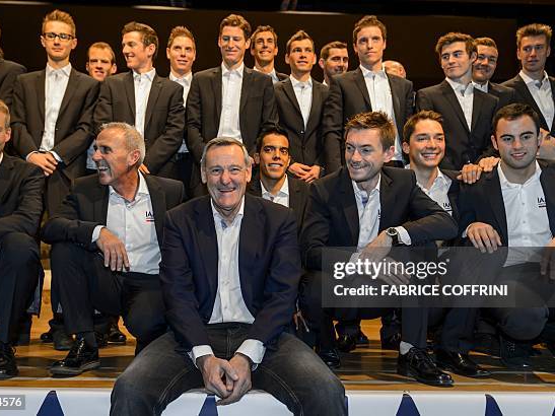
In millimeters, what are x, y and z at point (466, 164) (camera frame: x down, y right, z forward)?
(-227, 992, 4533)

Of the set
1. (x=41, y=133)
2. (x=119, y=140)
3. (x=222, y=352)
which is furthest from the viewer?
(x=41, y=133)

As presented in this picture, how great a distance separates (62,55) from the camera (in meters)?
4.89

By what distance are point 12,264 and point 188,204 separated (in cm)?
84

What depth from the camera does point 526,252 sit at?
3.79 meters

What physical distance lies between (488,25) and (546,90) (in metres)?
2.20

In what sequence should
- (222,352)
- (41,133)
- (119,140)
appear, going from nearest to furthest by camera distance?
(222,352) → (119,140) → (41,133)

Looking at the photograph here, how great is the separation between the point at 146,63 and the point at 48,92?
61 cm

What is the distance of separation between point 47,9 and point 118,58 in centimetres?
69

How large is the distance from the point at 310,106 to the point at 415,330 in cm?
197

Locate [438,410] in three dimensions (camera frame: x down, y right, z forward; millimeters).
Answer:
(770, 614, 3280)

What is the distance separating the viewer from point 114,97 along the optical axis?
4.85 metres

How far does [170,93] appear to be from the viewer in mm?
4871

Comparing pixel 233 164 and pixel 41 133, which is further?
pixel 41 133

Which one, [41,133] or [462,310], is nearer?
[462,310]

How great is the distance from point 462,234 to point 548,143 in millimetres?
1288

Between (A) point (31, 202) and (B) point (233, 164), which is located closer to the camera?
(B) point (233, 164)

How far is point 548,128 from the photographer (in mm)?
5269

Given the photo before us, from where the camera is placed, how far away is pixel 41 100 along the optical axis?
15.6 ft

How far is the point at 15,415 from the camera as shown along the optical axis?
3210mm

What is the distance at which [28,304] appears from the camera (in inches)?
147

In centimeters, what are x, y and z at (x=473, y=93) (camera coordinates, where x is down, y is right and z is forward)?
(-64, 110, 486)

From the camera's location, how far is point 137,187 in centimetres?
390
